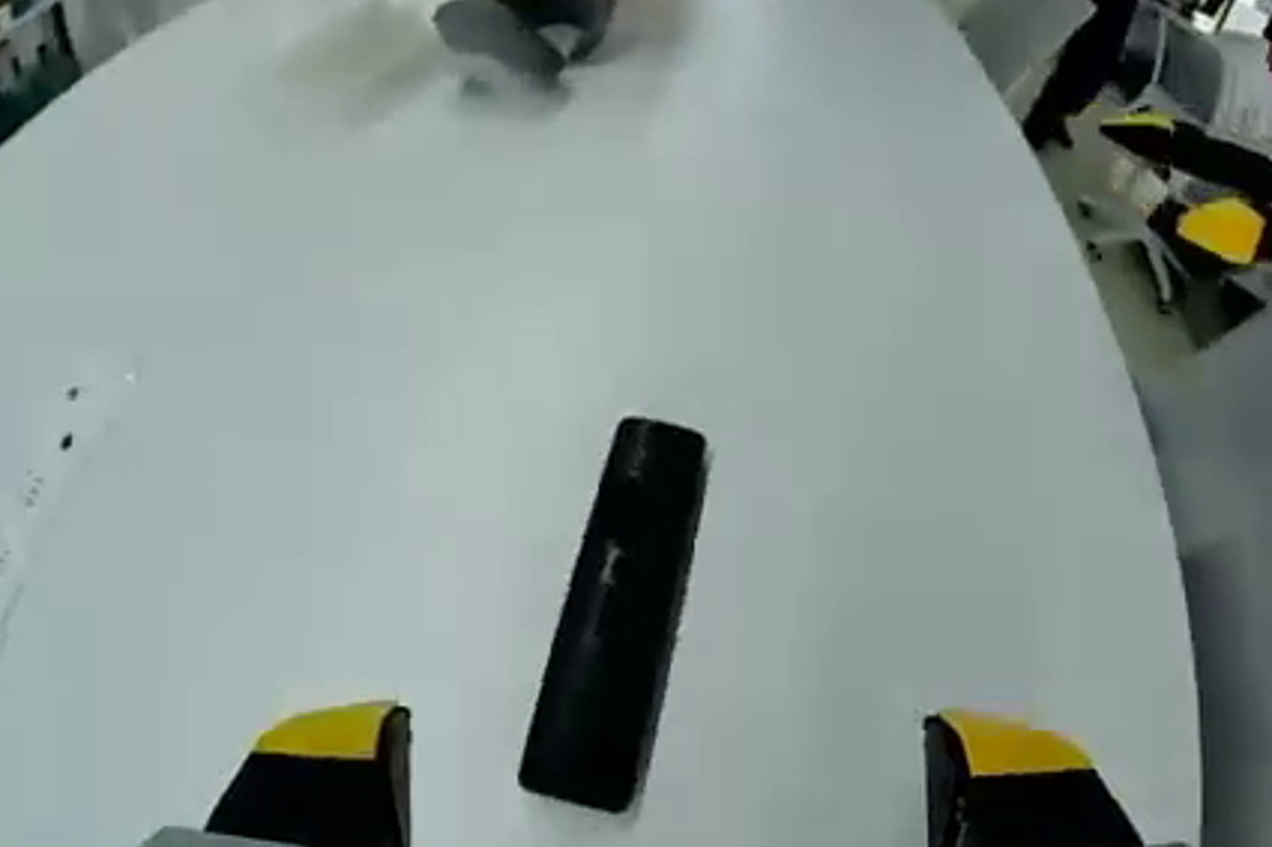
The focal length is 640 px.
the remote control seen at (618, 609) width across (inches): 1.6
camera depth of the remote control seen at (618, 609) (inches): 8.3
